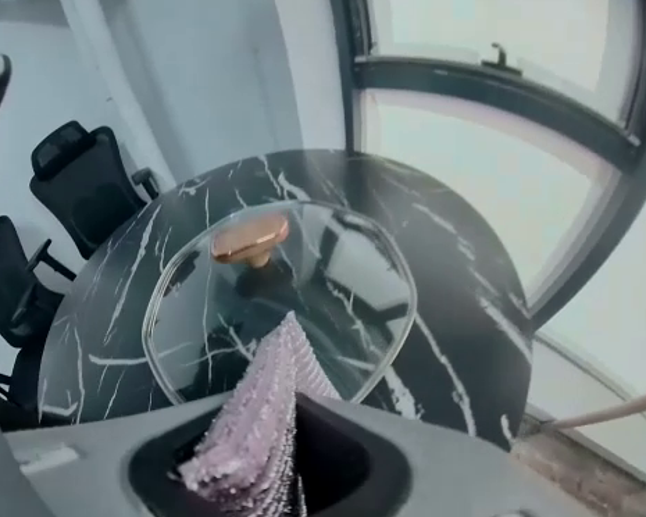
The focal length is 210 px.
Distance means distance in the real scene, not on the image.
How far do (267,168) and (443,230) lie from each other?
1.315ft

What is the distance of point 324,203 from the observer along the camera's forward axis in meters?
0.340

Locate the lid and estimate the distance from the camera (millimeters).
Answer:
(339, 293), 214 millimeters

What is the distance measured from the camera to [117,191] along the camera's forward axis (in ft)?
2.497

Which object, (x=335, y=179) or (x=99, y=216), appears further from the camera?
(x=99, y=216)

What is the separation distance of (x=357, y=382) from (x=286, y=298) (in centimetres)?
10.8

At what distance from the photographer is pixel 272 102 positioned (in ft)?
1.669

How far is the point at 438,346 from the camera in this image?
0.557ft

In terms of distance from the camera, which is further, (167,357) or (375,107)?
(375,107)

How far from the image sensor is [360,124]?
2.366 ft

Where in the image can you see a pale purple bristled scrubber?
(260, 417)

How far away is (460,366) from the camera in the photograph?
0.513 feet

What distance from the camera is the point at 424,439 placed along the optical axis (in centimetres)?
5.1

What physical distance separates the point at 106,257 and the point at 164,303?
28.4 centimetres

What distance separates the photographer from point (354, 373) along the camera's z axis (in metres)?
0.157

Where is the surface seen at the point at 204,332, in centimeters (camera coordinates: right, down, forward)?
(-12.1, 7.6, 18.4)

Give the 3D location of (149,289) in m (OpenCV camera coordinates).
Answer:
(-0.244, 0.039, 0.230)

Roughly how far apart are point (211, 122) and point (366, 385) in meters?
0.941

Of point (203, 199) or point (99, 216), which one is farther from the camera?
point (99, 216)
